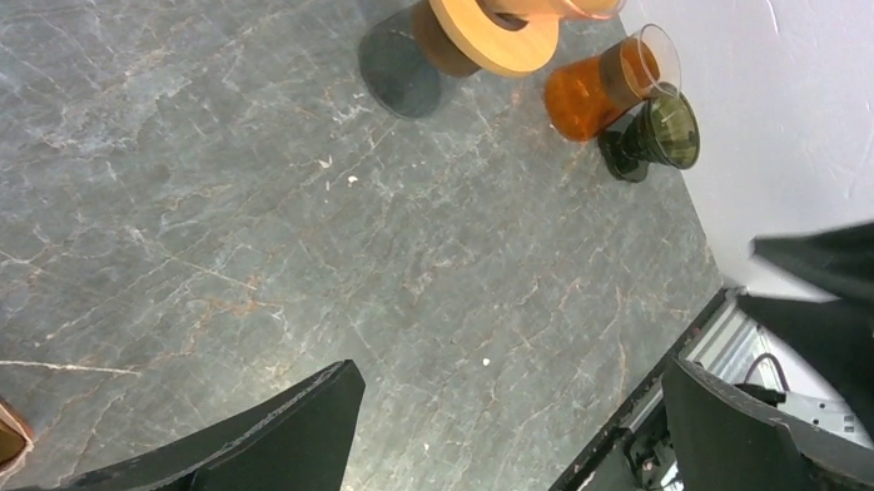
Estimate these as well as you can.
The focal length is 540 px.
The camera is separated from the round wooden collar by 38.9 cm.
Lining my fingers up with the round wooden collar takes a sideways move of 0.2 cm to the left.
